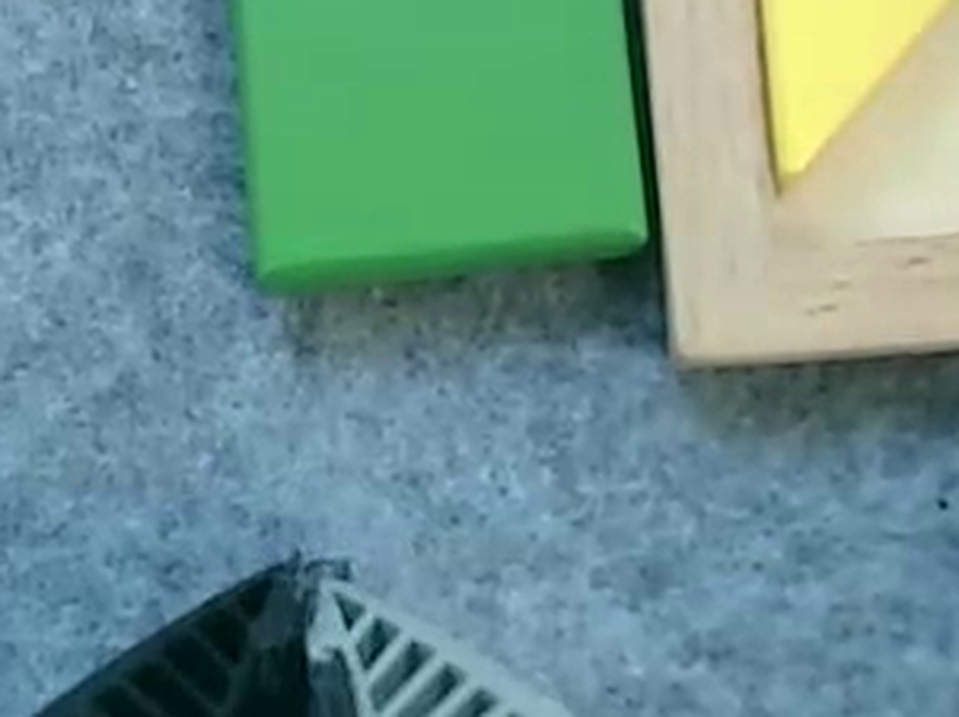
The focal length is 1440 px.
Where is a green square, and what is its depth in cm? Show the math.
Location: (434, 39)
Edge pixels: (243, 100), (626, 57)
Span in the image = √((626 − 243)² + (100 − 57)²) = 385 px
True span ≈ 3.3 cm
Distance = focal length × true span / span in the image = 1440 × 3.3 / 385 = 12.3 cm
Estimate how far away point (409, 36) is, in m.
0.124
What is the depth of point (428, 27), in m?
0.124
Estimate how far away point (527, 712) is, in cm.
10.2
